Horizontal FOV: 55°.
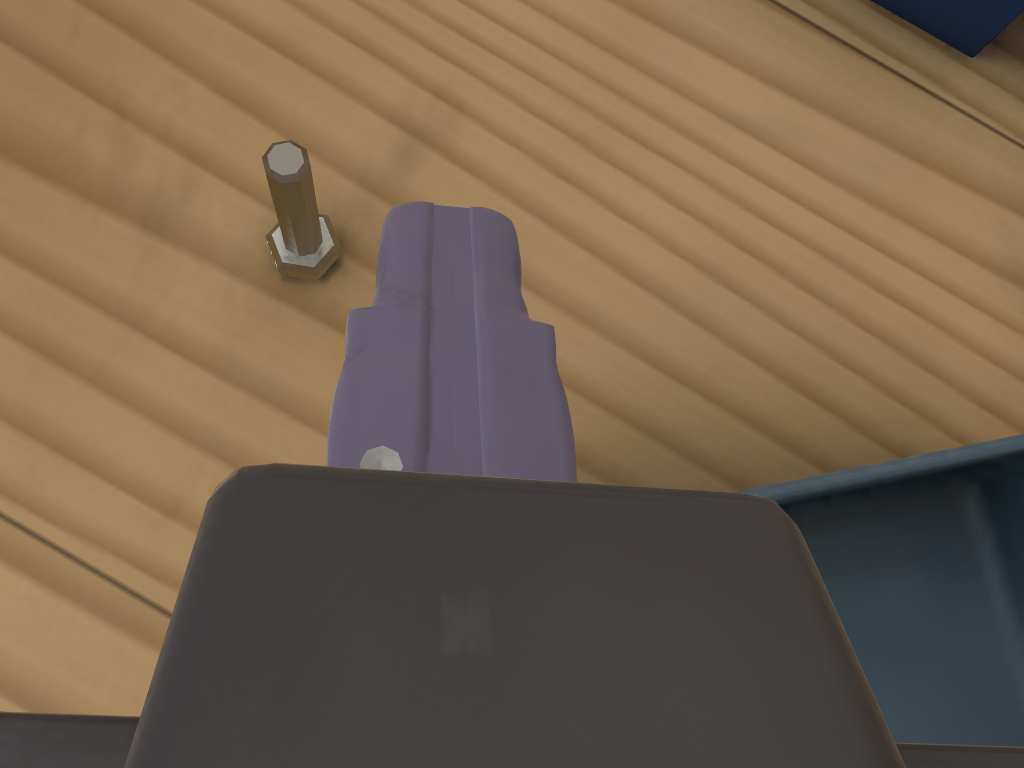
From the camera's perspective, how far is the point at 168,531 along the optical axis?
0.760 ft

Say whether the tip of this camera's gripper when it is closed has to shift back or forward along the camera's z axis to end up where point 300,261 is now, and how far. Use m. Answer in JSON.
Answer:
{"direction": "forward", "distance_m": 0.077}

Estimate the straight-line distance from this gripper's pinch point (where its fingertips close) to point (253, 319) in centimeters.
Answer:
9.6

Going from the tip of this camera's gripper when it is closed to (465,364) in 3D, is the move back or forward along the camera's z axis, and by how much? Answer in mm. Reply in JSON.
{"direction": "back", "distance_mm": 46}

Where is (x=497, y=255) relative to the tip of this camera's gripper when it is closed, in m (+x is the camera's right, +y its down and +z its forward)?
(0.009, 0.003, -0.020)

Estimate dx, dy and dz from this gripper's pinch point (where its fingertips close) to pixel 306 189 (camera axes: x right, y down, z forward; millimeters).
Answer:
(-33, -19, 42)

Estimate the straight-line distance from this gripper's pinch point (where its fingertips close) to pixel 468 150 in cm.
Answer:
10.5

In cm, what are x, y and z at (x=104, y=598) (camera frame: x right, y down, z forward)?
(-9.4, 5.0, 22.6)

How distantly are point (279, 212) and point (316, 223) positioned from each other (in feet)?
0.04

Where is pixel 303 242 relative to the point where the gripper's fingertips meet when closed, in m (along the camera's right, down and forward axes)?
(-0.039, -0.011, 0.068)

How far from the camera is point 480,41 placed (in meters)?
0.27

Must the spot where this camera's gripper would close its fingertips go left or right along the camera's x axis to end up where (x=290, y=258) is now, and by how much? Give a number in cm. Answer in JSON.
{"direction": "left", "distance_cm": 4.4}

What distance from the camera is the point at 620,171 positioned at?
0.879ft

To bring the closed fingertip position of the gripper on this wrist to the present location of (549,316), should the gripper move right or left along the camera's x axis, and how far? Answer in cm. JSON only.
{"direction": "right", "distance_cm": 2.1}

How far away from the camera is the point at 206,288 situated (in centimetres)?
24.6

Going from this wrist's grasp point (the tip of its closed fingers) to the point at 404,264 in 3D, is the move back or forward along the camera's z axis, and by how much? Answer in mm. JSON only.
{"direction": "back", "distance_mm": 25}

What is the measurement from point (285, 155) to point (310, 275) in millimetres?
48

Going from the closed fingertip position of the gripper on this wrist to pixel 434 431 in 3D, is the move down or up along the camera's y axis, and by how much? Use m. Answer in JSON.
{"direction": "down", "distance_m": 0.028}

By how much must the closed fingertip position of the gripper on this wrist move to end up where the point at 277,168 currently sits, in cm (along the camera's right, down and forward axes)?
(-3.7, -2.1, 3.4)
